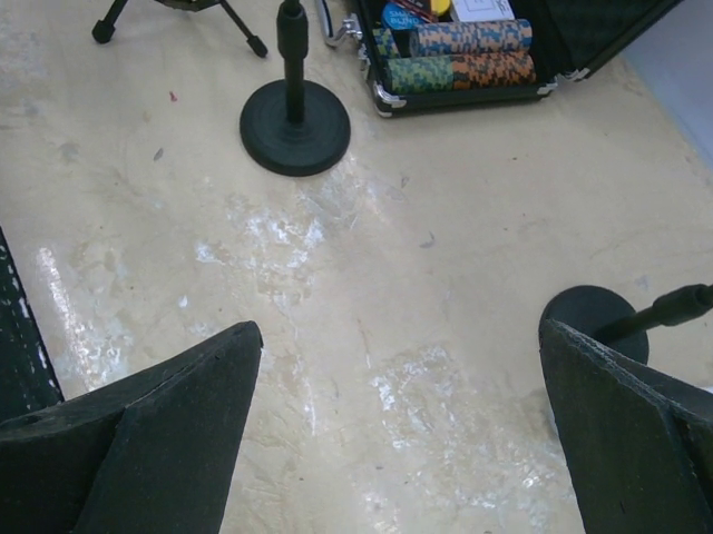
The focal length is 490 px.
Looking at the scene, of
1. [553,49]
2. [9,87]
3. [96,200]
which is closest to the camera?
[96,200]

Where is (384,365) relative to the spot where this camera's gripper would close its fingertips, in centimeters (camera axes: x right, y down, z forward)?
(1.3, 5.9, 28.0)

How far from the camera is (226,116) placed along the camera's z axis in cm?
50.2

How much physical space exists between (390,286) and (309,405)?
0.129 metres

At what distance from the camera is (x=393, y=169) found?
1.634 feet

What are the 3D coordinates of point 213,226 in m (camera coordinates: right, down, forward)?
(-0.130, -0.037, 0.459)

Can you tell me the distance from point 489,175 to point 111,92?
0.388m

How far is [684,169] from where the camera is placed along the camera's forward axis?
0.538m

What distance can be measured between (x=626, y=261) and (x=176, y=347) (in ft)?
1.465

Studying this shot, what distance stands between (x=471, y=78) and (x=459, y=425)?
35.0 cm

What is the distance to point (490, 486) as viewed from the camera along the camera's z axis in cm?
39.8

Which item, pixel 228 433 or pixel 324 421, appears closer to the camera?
pixel 228 433

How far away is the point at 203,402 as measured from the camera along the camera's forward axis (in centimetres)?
10.9

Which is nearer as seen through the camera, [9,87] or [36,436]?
[36,436]

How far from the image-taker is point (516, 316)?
454mm

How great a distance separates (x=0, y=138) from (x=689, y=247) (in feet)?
2.289

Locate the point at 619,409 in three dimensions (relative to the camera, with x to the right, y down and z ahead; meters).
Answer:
(0.052, 0.028, 0.090)

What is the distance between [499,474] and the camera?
0.402 m

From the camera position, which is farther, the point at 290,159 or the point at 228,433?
the point at 290,159

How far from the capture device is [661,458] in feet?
0.247

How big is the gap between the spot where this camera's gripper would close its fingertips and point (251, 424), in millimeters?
290

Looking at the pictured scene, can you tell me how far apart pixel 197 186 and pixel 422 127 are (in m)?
0.238

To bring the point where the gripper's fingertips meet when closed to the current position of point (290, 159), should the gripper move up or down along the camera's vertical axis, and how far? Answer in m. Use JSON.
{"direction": "up", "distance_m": 0.131}

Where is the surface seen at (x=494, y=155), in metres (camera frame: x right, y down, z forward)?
(0.151, -0.122, 0.517)

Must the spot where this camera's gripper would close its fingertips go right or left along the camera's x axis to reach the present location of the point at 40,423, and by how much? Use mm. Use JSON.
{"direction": "left", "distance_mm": 60}

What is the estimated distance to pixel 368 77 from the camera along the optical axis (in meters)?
0.513

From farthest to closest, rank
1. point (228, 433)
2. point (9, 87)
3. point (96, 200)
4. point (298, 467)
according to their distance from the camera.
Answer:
1. point (9, 87)
2. point (96, 200)
3. point (298, 467)
4. point (228, 433)
